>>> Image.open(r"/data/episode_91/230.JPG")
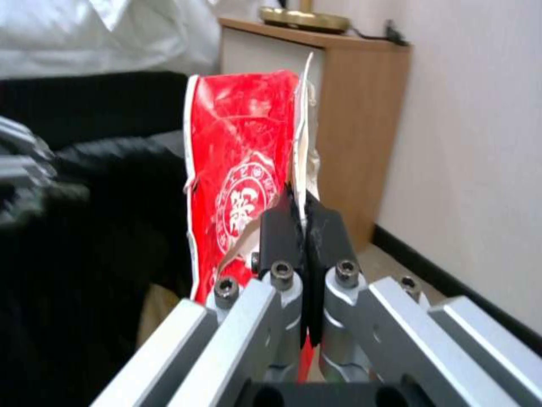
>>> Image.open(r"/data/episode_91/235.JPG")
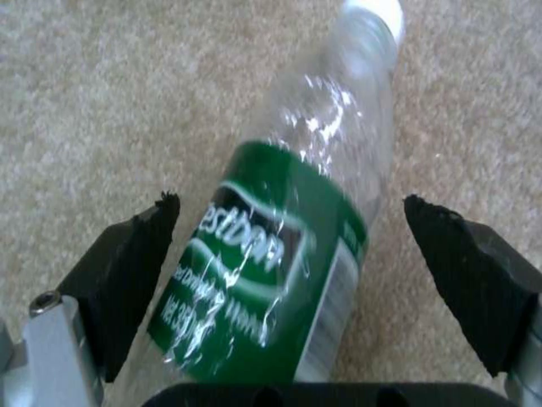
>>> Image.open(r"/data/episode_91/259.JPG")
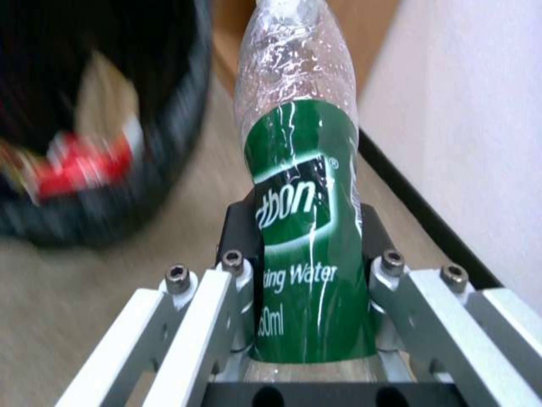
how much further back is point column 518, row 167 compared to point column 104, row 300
roughly 16.7 cm
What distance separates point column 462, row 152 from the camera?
roughly 63.8 cm
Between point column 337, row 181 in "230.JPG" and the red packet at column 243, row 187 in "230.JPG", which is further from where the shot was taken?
point column 337, row 181 in "230.JPG"
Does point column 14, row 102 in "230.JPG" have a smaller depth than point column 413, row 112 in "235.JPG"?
no
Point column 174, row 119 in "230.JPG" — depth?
roughly 81.0 cm
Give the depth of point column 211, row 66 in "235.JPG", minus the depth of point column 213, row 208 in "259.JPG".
-40.1 cm
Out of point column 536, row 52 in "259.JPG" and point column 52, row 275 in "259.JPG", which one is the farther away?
point column 536, row 52 in "259.JPG"
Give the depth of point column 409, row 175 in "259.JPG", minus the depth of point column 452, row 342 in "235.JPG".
63.7 cm
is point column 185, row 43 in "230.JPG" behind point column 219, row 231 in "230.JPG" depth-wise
yes
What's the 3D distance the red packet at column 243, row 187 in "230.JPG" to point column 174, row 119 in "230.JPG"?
roughly 72.8 cm
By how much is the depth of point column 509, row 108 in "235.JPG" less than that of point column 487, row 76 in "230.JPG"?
40.8 cm
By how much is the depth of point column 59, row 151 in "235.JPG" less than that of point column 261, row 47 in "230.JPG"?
46.0 cm
